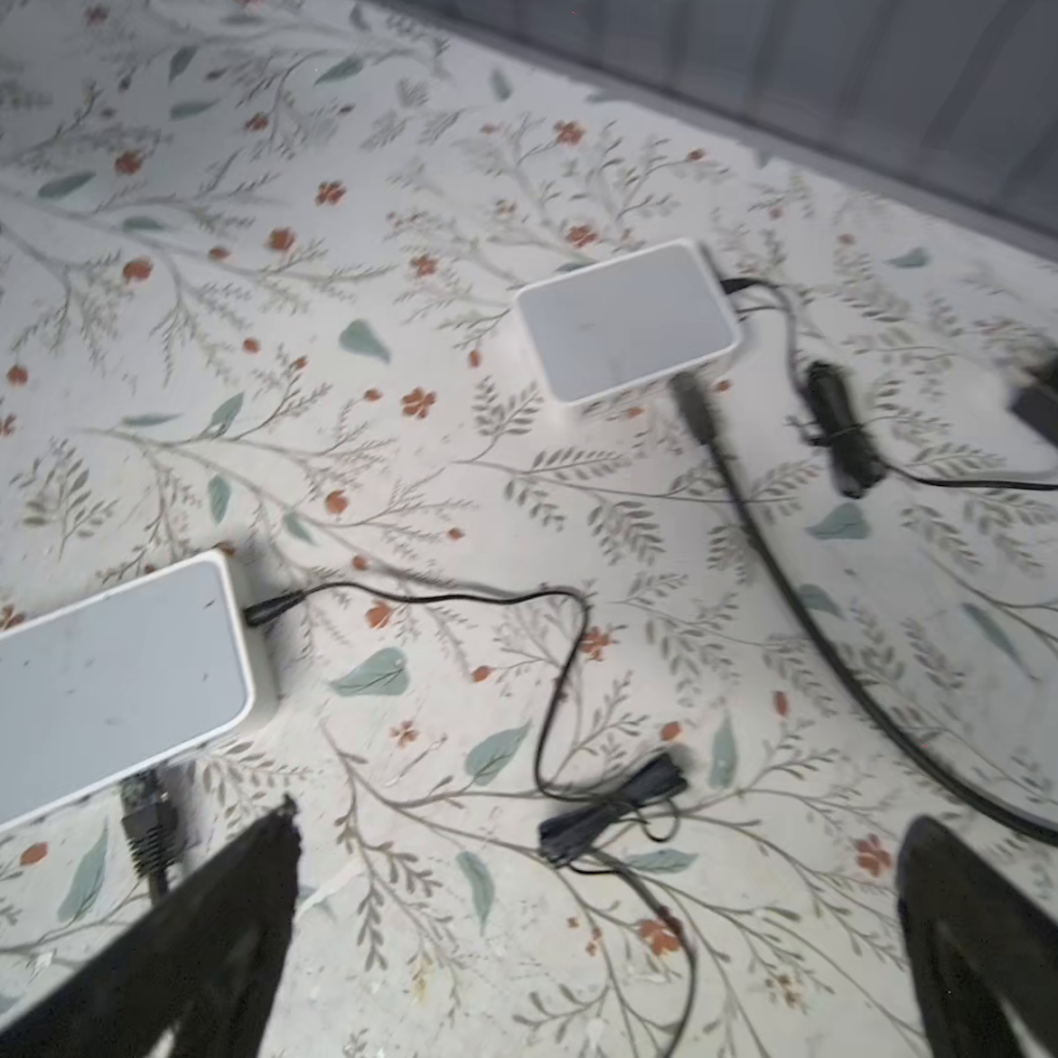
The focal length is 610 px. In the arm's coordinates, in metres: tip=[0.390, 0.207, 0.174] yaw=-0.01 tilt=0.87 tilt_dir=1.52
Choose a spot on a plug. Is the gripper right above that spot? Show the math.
Plug: at (149, 820)
Going straight down, the gripper lands at: (572, 807)
Offset right in the image ~ -0.158 m
Offset up in the image ~ -0.003 m
Image right, in the arm's axes = (cos(yaw), sin(yaw)) = (cos(-0.01), sin(-0.01)) = (1.000, -0.010)
Image up, in the arm's axes = (-sin(yaw), cos(yaw)) = (0.010, 1.000)
Move = offset right * image right + offset up * image up = -0.158 * (1.000, -0.010) + (-0.003) * (0.010, 1.000) = (-0.158, -0.001) m
Target = tip + move = (0.390, 0.207) + (-0.158, -0.001) = (0.232, 0.206) m
Distance to move = sqrt((-0.158)**2 + (-0.001)**2) = 0.158 m
Lined up (within 0.02 m)? 0.158 >= 0.02, so no
